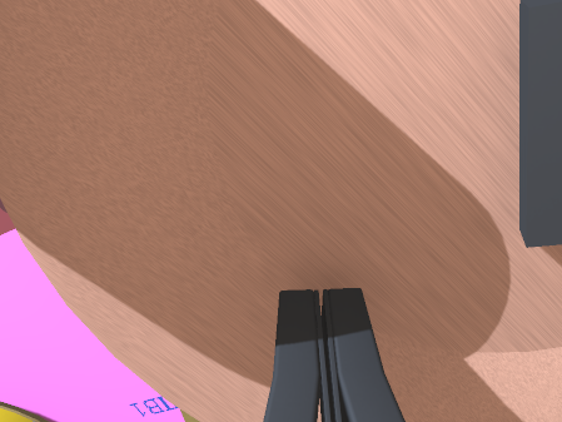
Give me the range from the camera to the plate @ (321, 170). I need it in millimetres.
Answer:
The plate @ (321, 170) lies at roughly 124 mm from the camera.
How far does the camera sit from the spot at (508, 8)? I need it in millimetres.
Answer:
The camera is separated from the spot at (508, 8) by 102 mm.
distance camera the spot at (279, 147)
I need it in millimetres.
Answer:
From where the picture was taken, the spot at (279, 147) is about 122 mm away.
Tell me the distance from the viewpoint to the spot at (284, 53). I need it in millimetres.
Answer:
The z-distance from the camera to the spot at (284, 53) is 112 mm.
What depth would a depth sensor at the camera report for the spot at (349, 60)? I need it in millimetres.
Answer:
The z-distance from the camera to the spot at (349, 60) is 111 mm.
